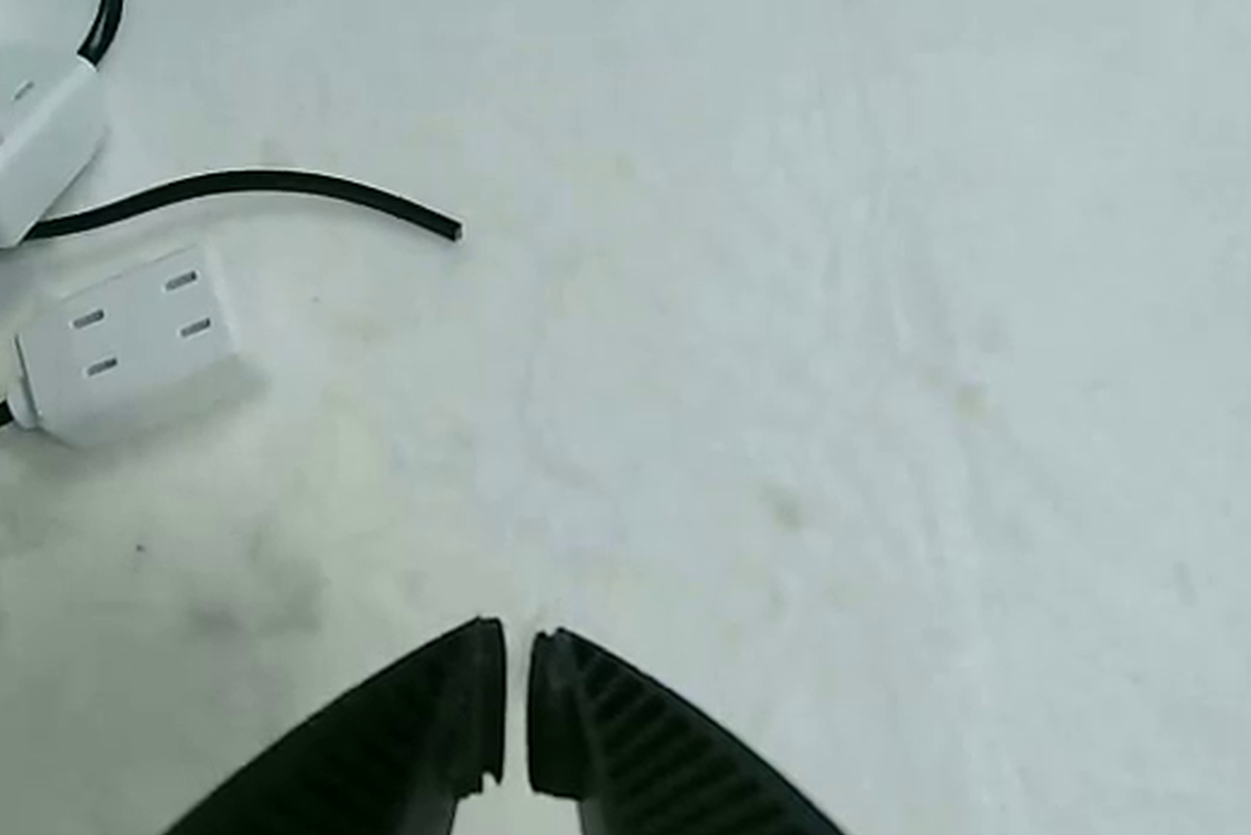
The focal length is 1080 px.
The longest side of the white plug at (138,352) is approximately 54 millimeters.
The span of the white plug at (138,352) from edge to edge is 31 millimeters.
